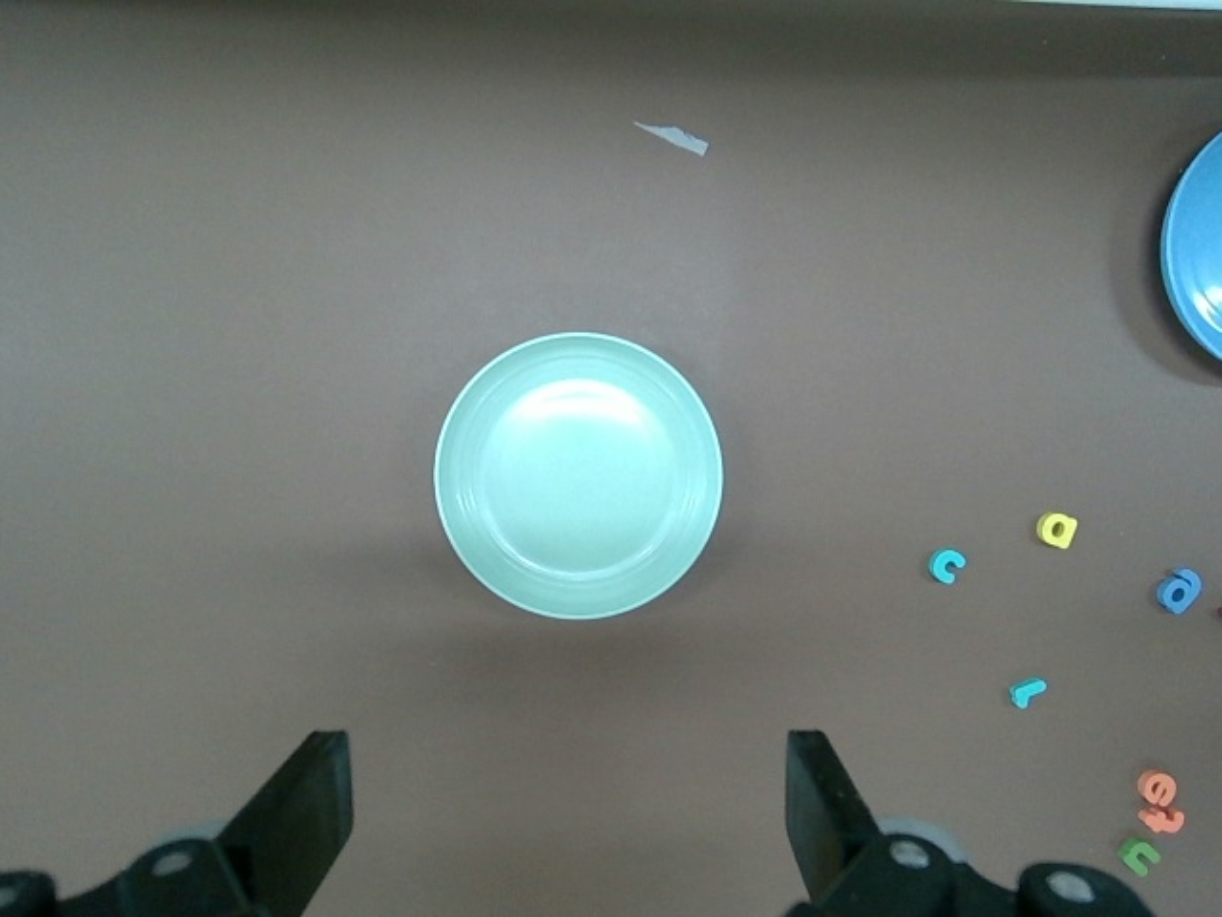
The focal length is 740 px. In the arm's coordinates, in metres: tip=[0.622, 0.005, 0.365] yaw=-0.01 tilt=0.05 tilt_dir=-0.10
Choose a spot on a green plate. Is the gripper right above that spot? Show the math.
Green plate: pixel (579, 474)
Where the gripper would land: (578, 507)
Gap right in the image: about 0.002 m
Gap up in the image: about 0.024 m
Image right, in the arm's axes = (cos(yaw), sin(yaw)) = (cos(-0.01), sin(-0.01)) = (1.000, -0.010)
Image up, in the arm's axes = (-sin(yaw), cos(yaw)) = (0.010, 1.000)
Move = gap right * image right + gap up * image up = 0.002 * (1.000, -0.010) + 0.024 * (0.010, 1.000) = (0.002, 0.024) m
Target = tip + move = (0.622, 0.005) + (0.002, 0.024) = (0.624, 0.029) m
Length of the move = sqrt(0.002^2 + 0.024^2) = 0.024 m
Lined up (within 0.02 m)? 0.024 >= 0.02, so no
